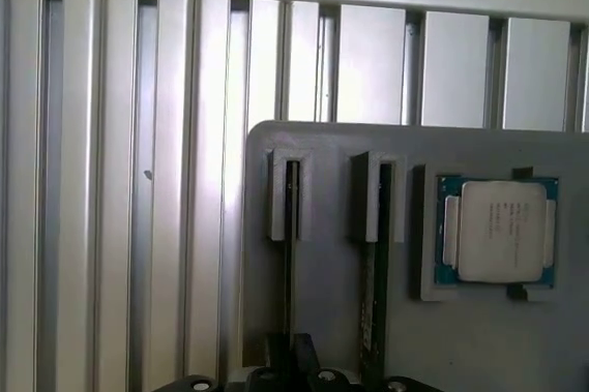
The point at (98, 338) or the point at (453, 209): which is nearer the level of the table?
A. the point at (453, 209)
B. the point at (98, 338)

B

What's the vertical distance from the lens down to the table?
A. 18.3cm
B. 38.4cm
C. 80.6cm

A

